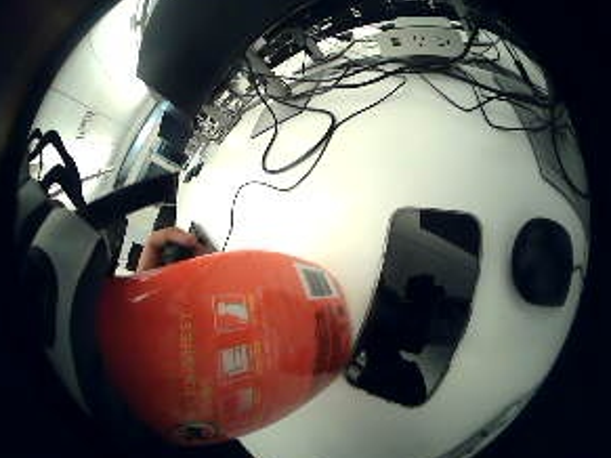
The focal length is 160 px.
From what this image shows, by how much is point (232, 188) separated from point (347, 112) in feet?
0.737

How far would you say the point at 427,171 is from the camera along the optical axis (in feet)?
0.337

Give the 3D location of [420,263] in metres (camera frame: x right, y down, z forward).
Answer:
(0.077, 0.023, 0.090)

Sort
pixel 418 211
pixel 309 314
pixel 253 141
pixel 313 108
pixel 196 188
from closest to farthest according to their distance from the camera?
pixel 309 314, pixel 418 211, pixel 313 108, pixel 253 141, pixel 196 188

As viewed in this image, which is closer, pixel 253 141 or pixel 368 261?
pixel 368 261

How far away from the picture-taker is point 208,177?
361 mm

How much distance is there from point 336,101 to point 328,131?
0.068m

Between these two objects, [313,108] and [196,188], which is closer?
[313,108]

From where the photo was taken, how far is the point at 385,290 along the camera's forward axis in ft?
0.322

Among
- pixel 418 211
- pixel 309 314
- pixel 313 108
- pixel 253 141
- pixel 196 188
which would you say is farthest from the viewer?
pixel 196 188

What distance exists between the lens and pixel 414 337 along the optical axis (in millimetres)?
78

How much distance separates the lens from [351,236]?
12.8 cm

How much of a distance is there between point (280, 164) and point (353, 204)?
125 mm

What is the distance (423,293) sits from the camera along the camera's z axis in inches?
3.31

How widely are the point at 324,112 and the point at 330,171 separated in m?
0.101

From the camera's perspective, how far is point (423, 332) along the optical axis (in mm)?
76

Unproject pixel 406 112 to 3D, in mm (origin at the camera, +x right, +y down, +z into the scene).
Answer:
(107, -122, 123)

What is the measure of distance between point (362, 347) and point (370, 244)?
7.9 cm

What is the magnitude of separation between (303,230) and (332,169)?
7.0 cm

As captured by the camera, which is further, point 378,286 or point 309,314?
point 378,286

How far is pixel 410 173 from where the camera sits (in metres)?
0.111

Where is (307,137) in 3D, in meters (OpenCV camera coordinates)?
(0.003, -0.121, 0.191)

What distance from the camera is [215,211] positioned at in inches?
10.95
